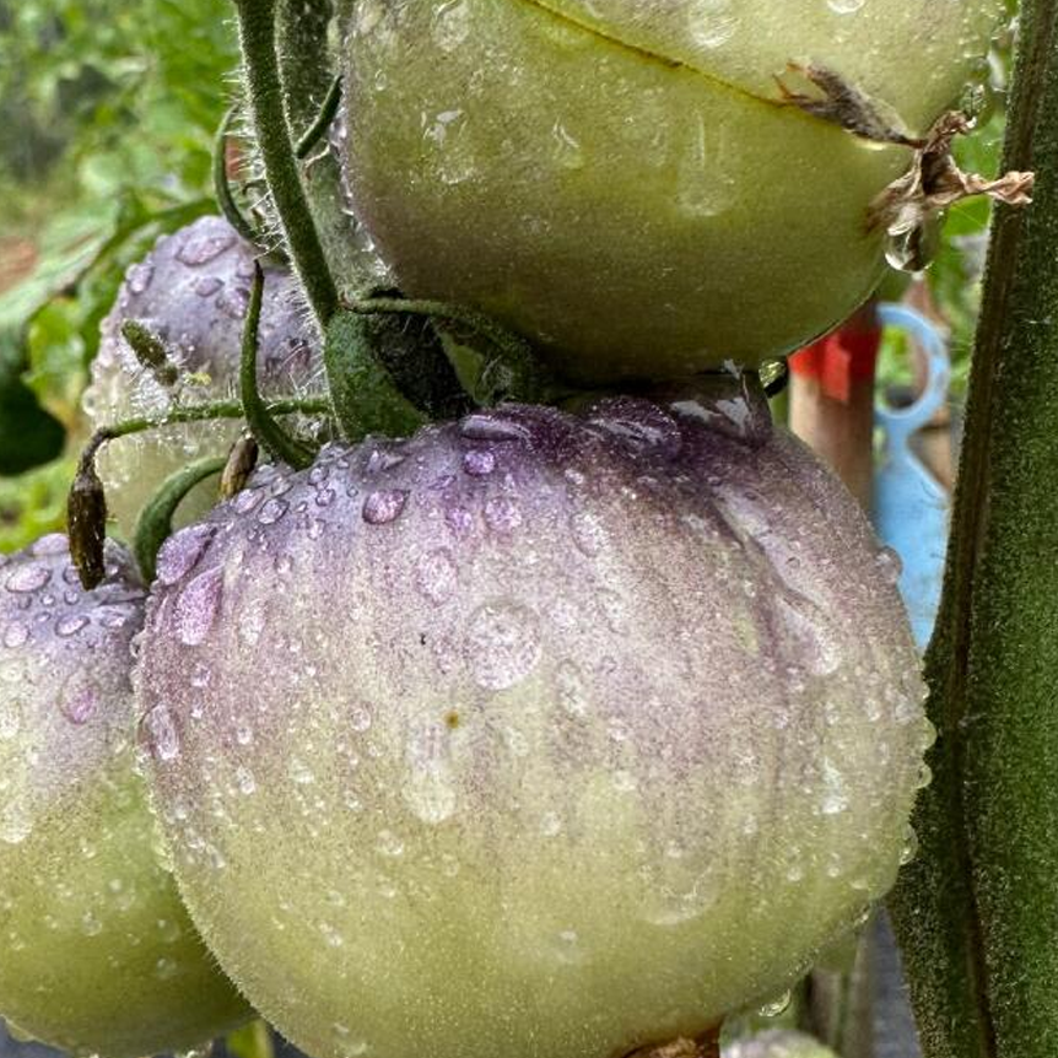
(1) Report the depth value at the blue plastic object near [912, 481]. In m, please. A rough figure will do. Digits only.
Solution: 0.54
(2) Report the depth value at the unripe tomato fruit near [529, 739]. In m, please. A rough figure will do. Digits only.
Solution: 0.23
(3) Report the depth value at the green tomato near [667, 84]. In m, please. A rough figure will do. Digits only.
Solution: 0.23
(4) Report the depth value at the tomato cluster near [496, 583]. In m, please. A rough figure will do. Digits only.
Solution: 0.24
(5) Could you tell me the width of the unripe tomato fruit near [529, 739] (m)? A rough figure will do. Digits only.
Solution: 0.07
